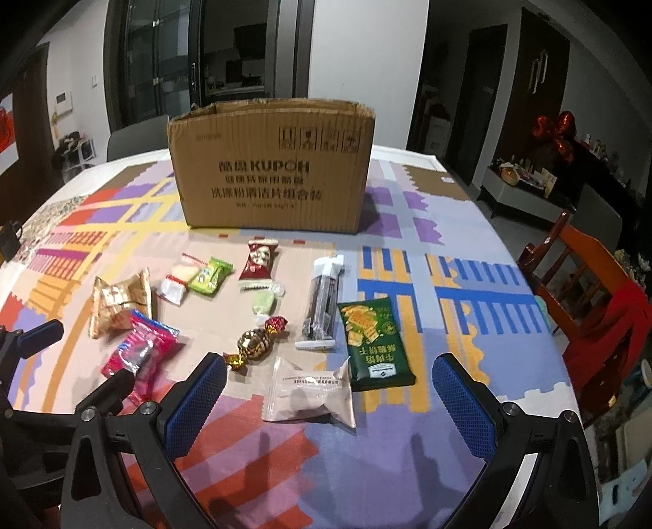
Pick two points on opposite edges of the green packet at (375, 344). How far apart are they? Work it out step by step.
Physical size ~ 4.7 cm
Endpoints: (347, 349), (402, 340)
Size in the image = sqrt((402 - 347)**2 + (349 - 340)**2) = 56 px
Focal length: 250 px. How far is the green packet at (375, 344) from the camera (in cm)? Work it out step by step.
Depth = focal length * physical size / size in the image = 250 * 4.7 / 56 = 21.0 cm
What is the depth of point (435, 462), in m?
0.140
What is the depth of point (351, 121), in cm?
20.8
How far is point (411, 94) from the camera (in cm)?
105.8
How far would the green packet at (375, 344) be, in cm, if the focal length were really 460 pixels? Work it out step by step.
Depth = focal length * physical size / size in the image = 460 * 4.7 / 56 = 38.6 cm
